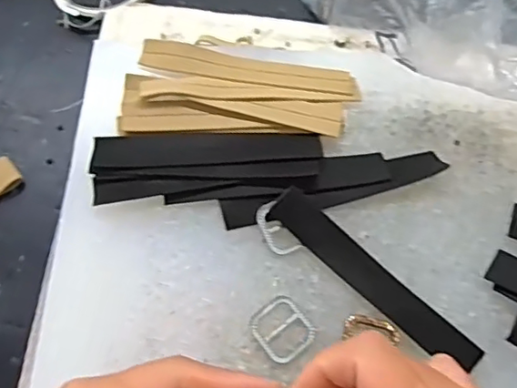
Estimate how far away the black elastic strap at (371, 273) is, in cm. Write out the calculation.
Endpoints: (278, 198), (475, 366)
Physical size ≈ 13.7 cm
Apparent size = √((475 − 278)² + (366 − 198)²) = 259 px
Focal length ≈ 570 px
Distance = focal length × physical size ÷ apparent size = 570 × 13.7 ÷ 259 = 30.2 cm
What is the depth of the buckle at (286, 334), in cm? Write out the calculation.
Endpoints: (262, 305), (301, 357)
Physical size ≈ 3.3 cm
Apparent size = √((301 − 262)² + (357 − 305)²) = 65 px
Distance = focal length × physical size ÷ apparent size = 570 × 3.3 ÷ 65 = 28.9 cm
